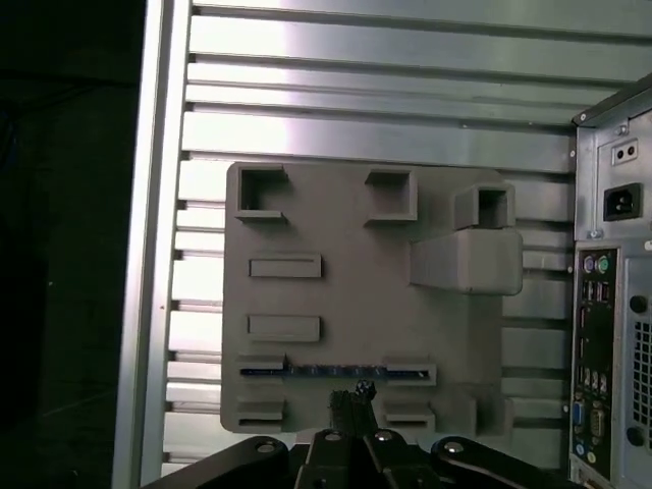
> If you measured straight from the flat grey plastic holder tray near x=336, y=246 to the slatted aluminium worktop near x=357, y=122 with a ruler, what would you get? I need it in m. Tell me briefly.
Roughly 0.101 m.
> What's the range from the camera to the flat grey plastic holder tray near x=336, y=246? I need it in m. Tell me briefly.
It's 0.312 m away.
> Could you tell me how far apart the surface at x=350, y=212 and the surface at x=173, y=92 really are? I need it in m. Tell me briefly.
They're about 0.172 m apart.
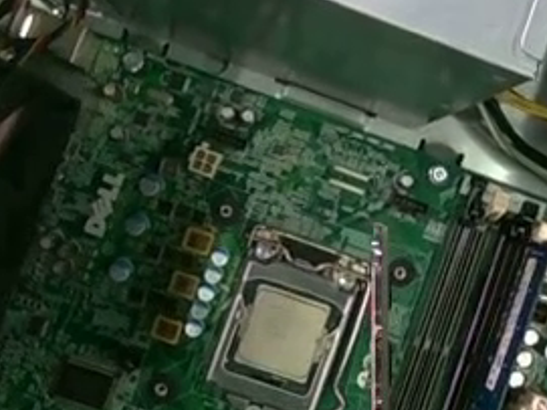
> If you measured straight from the processor socket near x=279, y=344 to the surface at x=150, y=15 with a ruler, what would you get? I need it in m. Tell me briefly.
Roughly 0.135 m.
> What's the range from the camera to the processor socket near x=279, y=344? I need it in m. Tell me briefly.
It's 0.319 m away.
> Could you tell me how far apart the surface at x=519, y=326 and the surface at x=358, y=45 really are? I need it in m. Tell me briefly.
They're about 0.140 m apart.
